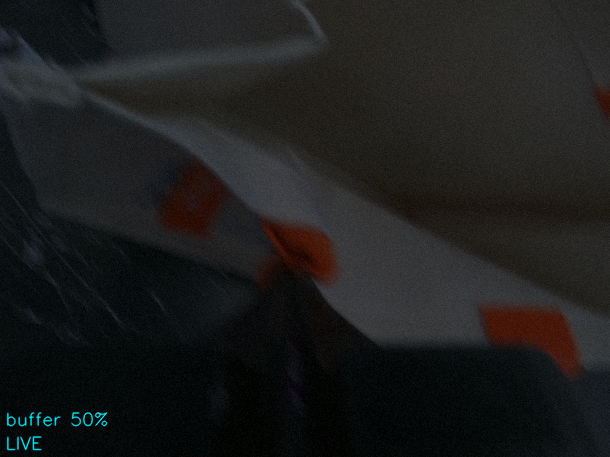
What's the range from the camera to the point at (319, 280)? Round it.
The point at (319, 280) sits about 5 in away.
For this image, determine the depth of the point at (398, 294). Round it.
About 7 in from the camera.
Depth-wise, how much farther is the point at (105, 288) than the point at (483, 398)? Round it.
By about 11 in.
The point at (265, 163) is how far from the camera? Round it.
It's about 4 in away.
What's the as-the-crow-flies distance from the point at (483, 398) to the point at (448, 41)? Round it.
approx 8 in
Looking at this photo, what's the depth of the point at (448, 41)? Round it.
Somewhere near 8 in.
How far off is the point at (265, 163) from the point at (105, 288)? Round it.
It comes to 10 in.
